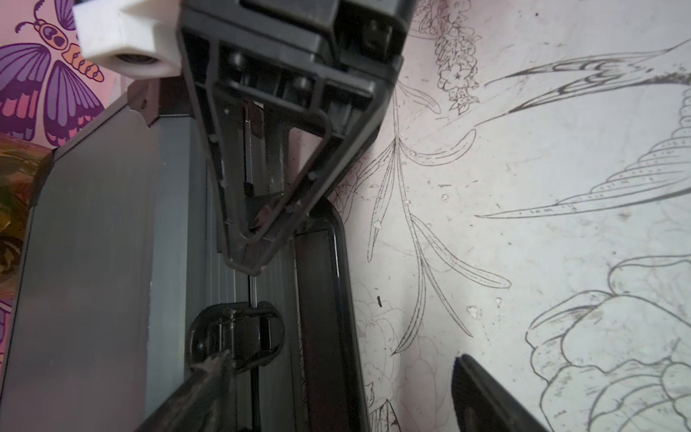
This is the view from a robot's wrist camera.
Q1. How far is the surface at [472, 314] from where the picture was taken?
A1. 6.4 inches.

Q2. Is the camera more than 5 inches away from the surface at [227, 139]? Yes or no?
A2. No.

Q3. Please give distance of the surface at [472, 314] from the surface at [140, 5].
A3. 8.3 inches.

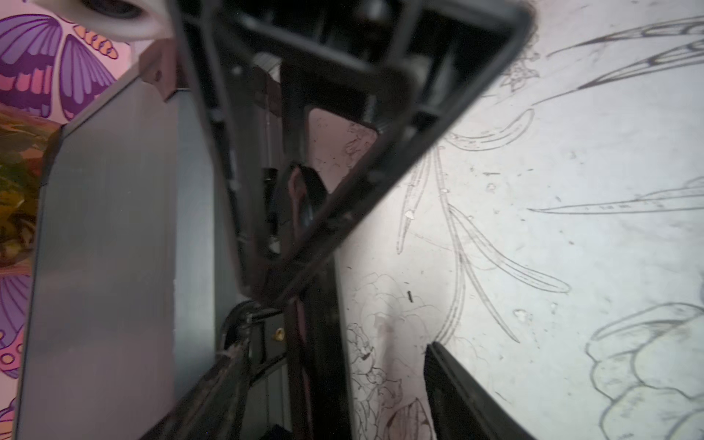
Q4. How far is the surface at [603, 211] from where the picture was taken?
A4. 4.6 inches.

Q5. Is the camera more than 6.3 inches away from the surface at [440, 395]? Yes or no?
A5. No.

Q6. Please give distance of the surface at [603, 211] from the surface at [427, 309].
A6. 3.8 inches.

